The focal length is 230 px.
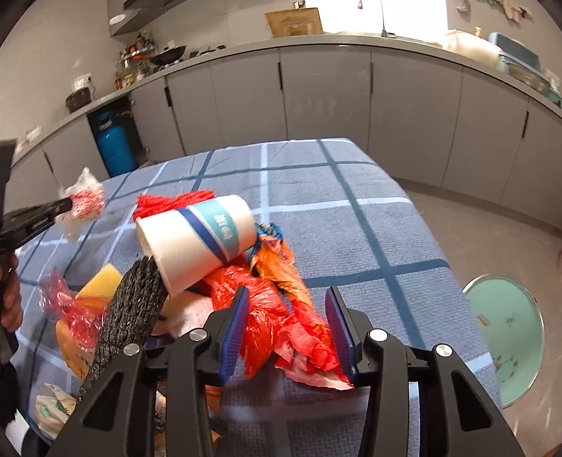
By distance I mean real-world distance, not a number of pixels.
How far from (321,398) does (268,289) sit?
3.24 inches

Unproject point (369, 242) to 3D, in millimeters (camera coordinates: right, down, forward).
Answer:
(88, 13, 217)

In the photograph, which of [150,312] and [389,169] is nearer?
[150,312]

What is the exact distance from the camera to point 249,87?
3.439 feet

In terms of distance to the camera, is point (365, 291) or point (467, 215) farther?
point (467, 215)

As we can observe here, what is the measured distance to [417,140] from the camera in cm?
89.8

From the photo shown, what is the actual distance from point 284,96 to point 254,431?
3.988ft

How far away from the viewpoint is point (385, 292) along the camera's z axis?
0.567 feet

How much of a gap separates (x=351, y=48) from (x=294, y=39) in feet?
0.871

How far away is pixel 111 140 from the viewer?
1.352 m

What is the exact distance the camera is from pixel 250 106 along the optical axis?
112.5cm

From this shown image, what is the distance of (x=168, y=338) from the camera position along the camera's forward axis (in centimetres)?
15.9

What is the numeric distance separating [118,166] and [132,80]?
0.763 m

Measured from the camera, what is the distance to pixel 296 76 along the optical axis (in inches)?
36.57

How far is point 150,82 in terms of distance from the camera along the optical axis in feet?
3.874

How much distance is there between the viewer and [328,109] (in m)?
0.990

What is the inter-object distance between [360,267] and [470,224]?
111.6cm

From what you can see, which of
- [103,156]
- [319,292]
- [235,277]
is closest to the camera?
[235,277]

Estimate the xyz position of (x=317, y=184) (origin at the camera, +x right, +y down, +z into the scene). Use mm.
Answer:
(49, -59, 302)

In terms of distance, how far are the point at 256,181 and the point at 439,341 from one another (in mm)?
294

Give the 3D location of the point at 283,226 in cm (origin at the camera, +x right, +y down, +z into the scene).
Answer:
(0.3, -0.2, 24.9)

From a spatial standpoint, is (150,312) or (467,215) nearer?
(150,312)

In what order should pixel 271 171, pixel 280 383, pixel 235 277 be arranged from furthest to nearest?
pixel 271 171
pixel 235 277
pixel 280 383
